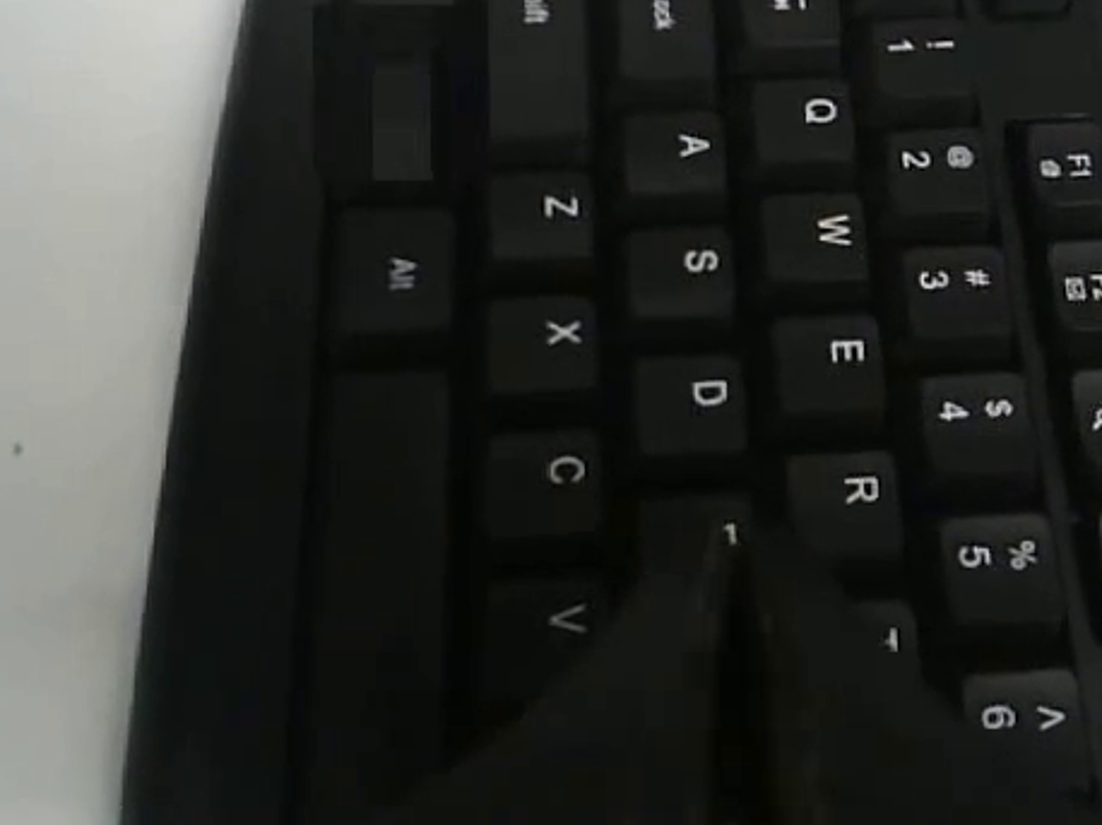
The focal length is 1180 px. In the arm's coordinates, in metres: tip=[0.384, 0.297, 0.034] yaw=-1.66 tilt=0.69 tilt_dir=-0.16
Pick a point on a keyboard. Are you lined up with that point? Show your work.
Keyboard: pixel (436, 407)
Going straight down, the gripper lands at: (716, 678)
Gap right in the image ≈ -0.036 m
Gap up in the image ≈ 0.034 m
Image right, in the arm's axes = (cos(yaw), sin(yaw)) = (cos(-1.66), sin(-1.66)) = (-0.089, -0.996)
Image up, in the arm's axes = (-sin(yaw), cos(yaw)) = (0.996, -0.089)
Move = gap right × image right + gap up × image up = -0.036 × (-0.089, -0.996) + 0.034 × (0.996, -0.089) = (0.037, 0.033) m
Target = tip + move = (0.384, 0.297) + (0.037, 0.033) = (0.421, 0.330) m
Distance to move = √(0.037² + 0.033²) = 0.050 m
Lined up (within 0.02 m)? 0.050 ≥ 0.02, so no
